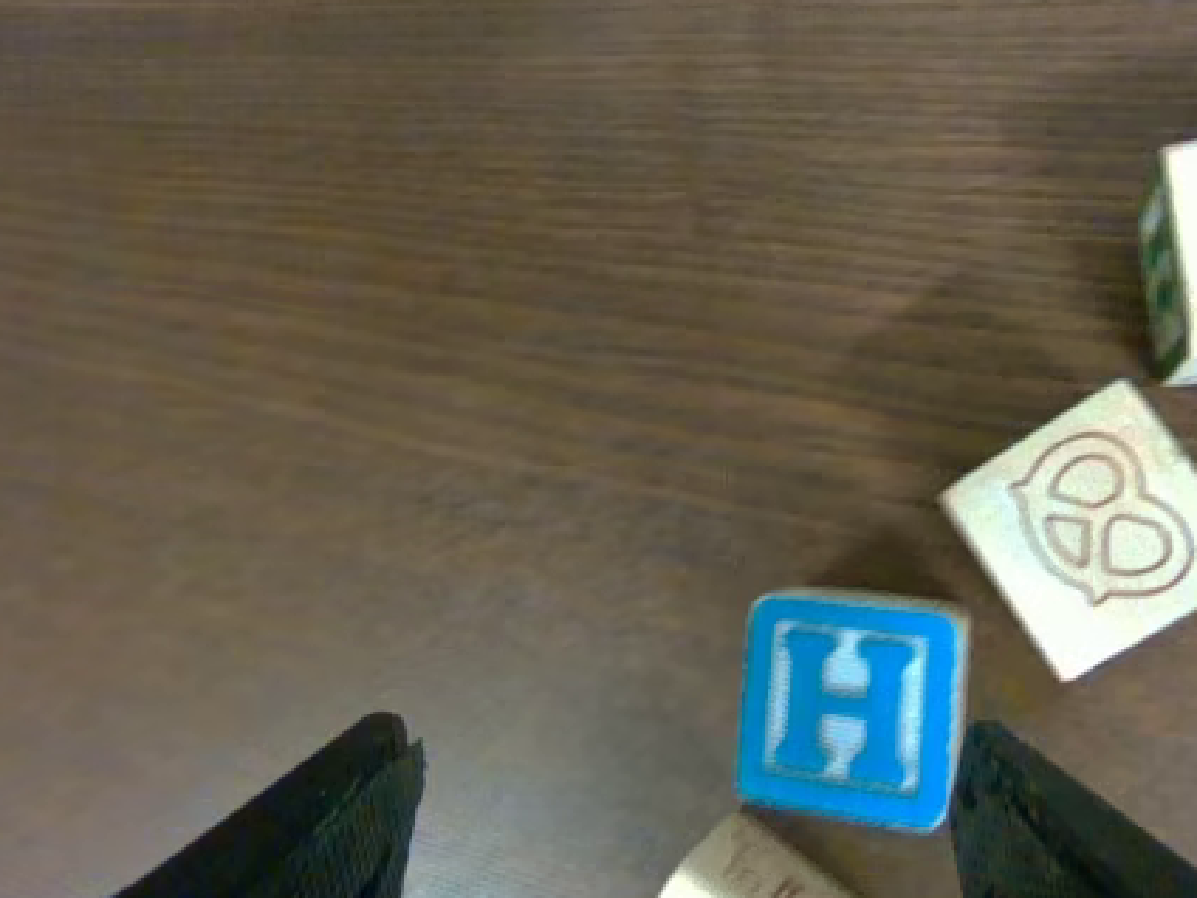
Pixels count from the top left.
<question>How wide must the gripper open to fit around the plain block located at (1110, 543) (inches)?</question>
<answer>1.2</answer>
